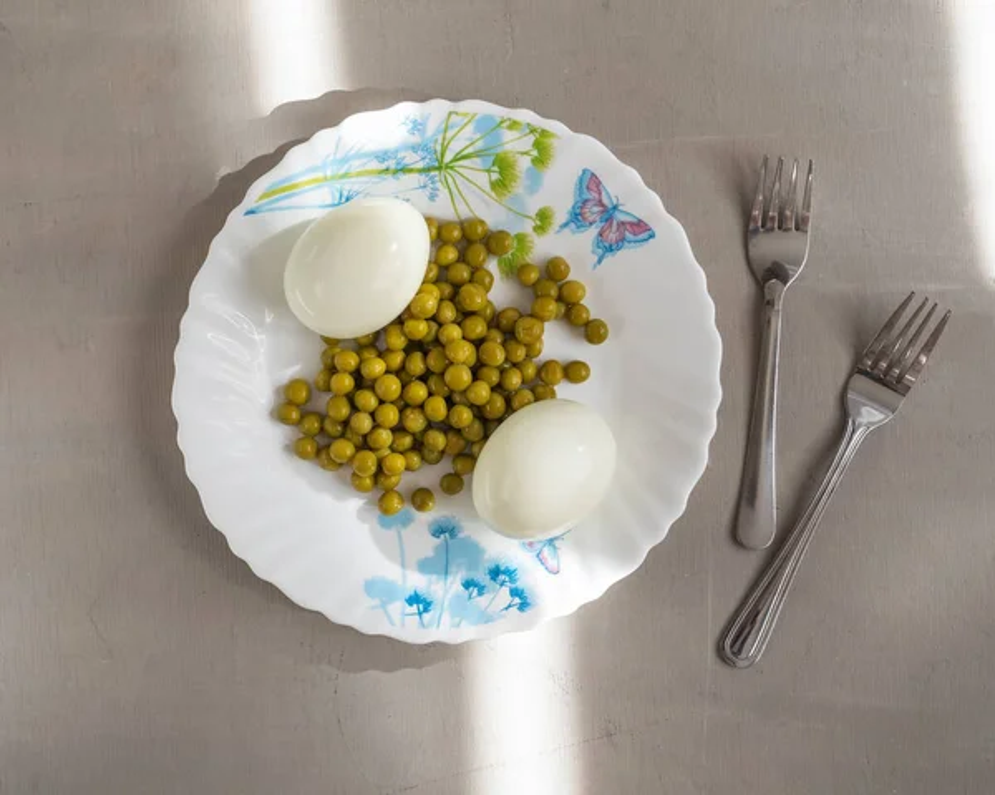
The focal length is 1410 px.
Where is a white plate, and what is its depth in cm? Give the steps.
Location: (451, 538)
Edges: (237, 553), (655, 199)
Apparent span = √((655 - 237)² + (553 - 199)²) = 548 px
Physical span ≈ 20.0 cm
Depth = focal length × physical span / apparent span = 1410 × 20.0 / 548 = 51.5 cm
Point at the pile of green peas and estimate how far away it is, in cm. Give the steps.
Location: (438, 370)
Edges: (322, 467), (567, 264)
Apparent span = √((567 - 322)² + (467 - 264)²) = 318 px
Physical span ≈ 11.6 cm
Depth = focal length × physical span / apparent span = 1410 × 11.6 / 318 = 51.4 cm
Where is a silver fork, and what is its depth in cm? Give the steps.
Location: (773, 278)
Edges: (753, 546), (783, 158)
Apparent span = √((783 - 753)² + (546 - 158)²) = 389 px
Physical span ≈ 14.7 cm
Depth = focal length × physical span / apparent span = 1410 × 14.7 / 389 = 53.3 cm
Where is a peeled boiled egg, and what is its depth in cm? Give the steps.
Location: (357, 268)
Edges: (297, 317), (418, 213)
Apparent span = √((418 - 297)² + (317 - 213)²) = 160 px
Physical span ≈ 5.5 cm
Depth = focal length × physical span / apparent span = 1410 × 5.5 / 160 = 48.5 cm
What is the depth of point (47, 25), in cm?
55.2
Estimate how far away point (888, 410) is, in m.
0.533
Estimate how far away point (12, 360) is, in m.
0.542
